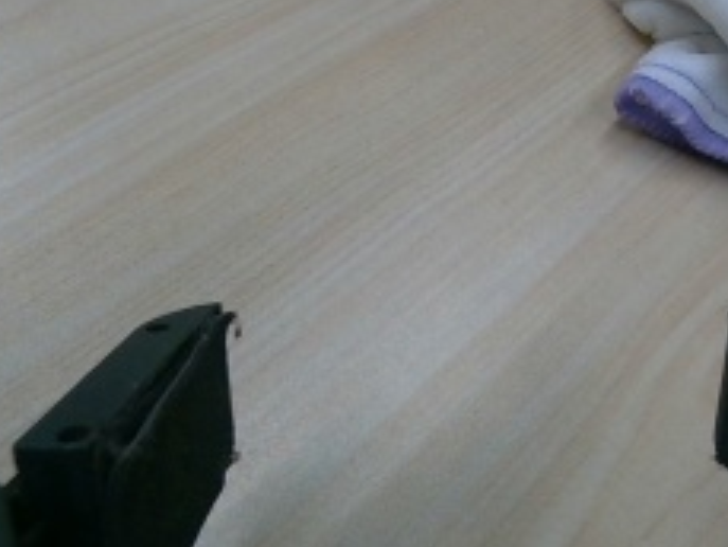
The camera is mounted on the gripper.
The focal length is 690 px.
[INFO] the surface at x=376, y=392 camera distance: 13.4 cm
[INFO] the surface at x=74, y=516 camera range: 6.7 cm
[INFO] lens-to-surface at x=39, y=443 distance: 6.7 cm
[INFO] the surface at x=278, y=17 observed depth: 19.3 cm
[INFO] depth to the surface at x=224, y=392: 9.6 cm
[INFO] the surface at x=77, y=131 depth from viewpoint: 16.7 cm
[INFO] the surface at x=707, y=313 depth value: 14.7 cm
